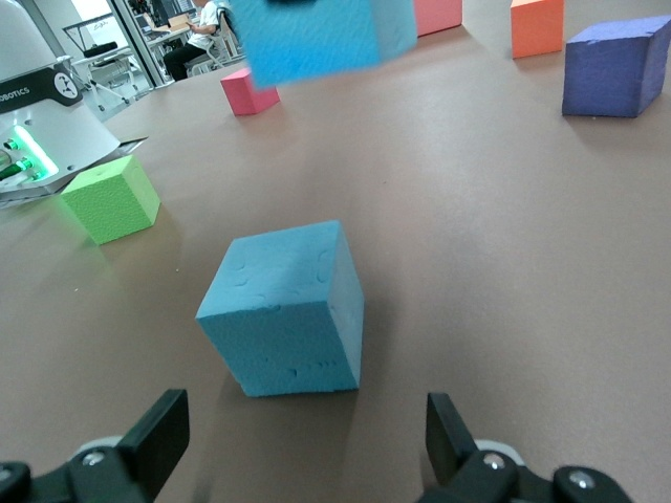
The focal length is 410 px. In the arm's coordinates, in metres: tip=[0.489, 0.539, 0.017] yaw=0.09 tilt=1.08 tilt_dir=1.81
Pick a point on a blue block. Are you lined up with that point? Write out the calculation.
Blue block: pixel (280, 311)
Going straight down, the gripper lands at: (329, 435)
Offset right in the picture: about -0.005 m
Offset up in the picture: about 0.024 m
Picture right, in the arm's axes = (cos(yaw), sin(yaw)) = (cos(0.09), sin(0.09)) = (0.996, 0.090)
Picture up, in the arm's axes = (-sin(yaw), cos(yaw)) = (-0.090, 0.996)
Move = offset right * picture right + offset up * picture up = -0.005 * (0.996, 0.090) + 0.024 * (-0.090, 0.996) = (-0.007, 0.023) m
Goal = tip + move = (0.489, 0.539) + (-0.007, 0.023) = (0.482, 0.562) m
Distance to move = sqrt((-0.007)^2 + 0.023^2) = 0.024 m
Lined up (within 0.02 m)? 0.024 >= 0.02, so no
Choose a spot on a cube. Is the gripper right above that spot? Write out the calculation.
Cube: pixel (112, 198)
Going straight down, the gripper lands at: (329, 435)
Offset right in the picture: about -0.208 m
Offset up in the picture: about 0.253 m
Picture right, in the arm's axes = (cos(yaw), sin(yaw)) = (cos(0.09), sin(0.09)) = (0.996, 0.090)
Picture up, in the arm's axes = (-sin(yaw), cos(yaw)) = (-0.090, 0.996)
Move = offset right * picture right + offset up * picture up = -0.208 * (0.996, 0.090) + 0.253 * (-0.090, 0.996) = (-0.230, 0.233) m
Goal = tip + move = (0.489, 0.539) + (-0.230, 0.233) = (0.259, 0.772) m
Distance to move = sqrt((-0.230)^2 + 0.233^2) = 0.327 m
Lined up (within 0.02 m)? 0.327 >= 0.02, so no
